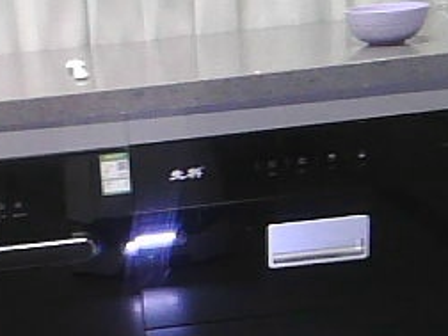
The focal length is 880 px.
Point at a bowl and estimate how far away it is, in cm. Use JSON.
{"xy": [390, 24], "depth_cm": 140.8}
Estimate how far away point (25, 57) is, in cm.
179.4
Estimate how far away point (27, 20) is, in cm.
189.8
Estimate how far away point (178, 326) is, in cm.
146.9
